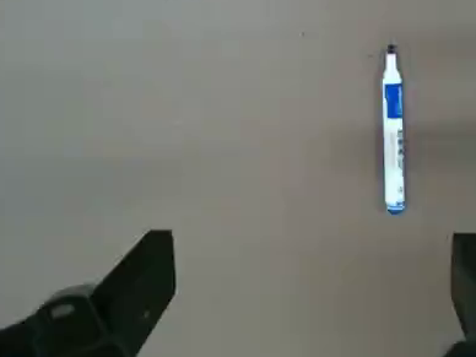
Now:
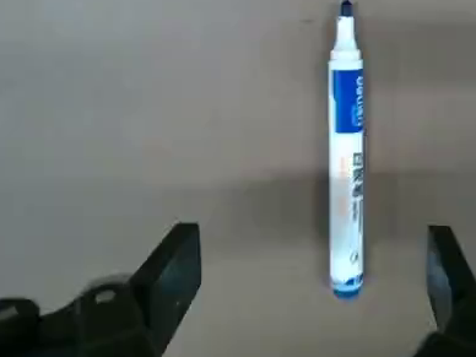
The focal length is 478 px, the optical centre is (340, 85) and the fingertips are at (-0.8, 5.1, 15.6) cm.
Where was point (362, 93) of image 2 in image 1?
[402, 96]
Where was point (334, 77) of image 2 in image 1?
[385, 87]
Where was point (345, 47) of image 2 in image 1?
[391, 71]
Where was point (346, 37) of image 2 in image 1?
[392, 65]
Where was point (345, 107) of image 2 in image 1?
[392, 104]
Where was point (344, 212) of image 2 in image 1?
[393, 163]
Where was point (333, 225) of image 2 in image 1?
[386, 170]
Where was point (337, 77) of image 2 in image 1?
[387, 87]
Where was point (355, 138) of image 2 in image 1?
[398, 121]
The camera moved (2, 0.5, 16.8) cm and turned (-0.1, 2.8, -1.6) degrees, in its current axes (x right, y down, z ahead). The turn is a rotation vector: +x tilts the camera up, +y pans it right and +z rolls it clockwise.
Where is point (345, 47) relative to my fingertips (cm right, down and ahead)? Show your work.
Match in image 1: (391, 71)
Lens distortion: small
With the camera's turn undone = (391, 71) rotated by (0.1, -2.8, 1.6) degrees = (368, 71)
Disparity in y = 71 - 47 = 24 px
Pixels from centre = 71 - 85 = -14 px
Depth = (focal length × move down - pixels from centre × move ahead) / disparity = (478 × 0.5 - (-14) × 16.8) / 24 = (239 - (-235.2)) / 24 = 474.2 / 24 = 19.8 cm
Right of the camera = (x - centre x) × depth / focal length = (345 - 340) × 19.8 / 478 = 0.2 cm
Down from the camera = (y - centre y) × depth / focal length = (47 - 85) × 19.8 / 478 = -1.6 cm
From the fingertips = (right, down, depth) - fingertips = (0.2, -1.6, 19.8) - (-0.8, 5.1, 15.6) = (1.0, -6.7, 4.2) cm
Between the fingers? no
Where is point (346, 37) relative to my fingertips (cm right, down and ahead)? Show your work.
Match in image 1: (392, 65)
Lens distortion: small
With the camera's turn undone = (392, 65) rotated by (0.1, -2.8, 1.6) degrees = (369, 65)
Disparity in y = 65 - 37 = 28 px
Pixels from centre = 65 - 85 = -20 px
Depth = (focal length × move down - pixels from centre × move ahead) / disparity = (478 × 0.5 - (-20) × 16.8) / 28 = (239 - (-336)) / 28 = 575 / 28 = 20.5 cm
Right of the camera = (x - centre x) × depth / focal length = (346 - 340) × 20.5 / 478 = 0.3 cm
Down from the camera = (y - centre y) × depth / focal length = (37 - 85) × 20.5 / 478 = -2.1 cm
From the fingertips = (right, down, depth) - fingertips = (0.3, -2.1, 20.5) - (-0.8, 5.1, 15.6) = (1.1, -7.2, 4.9) cm
Between the fingers? no
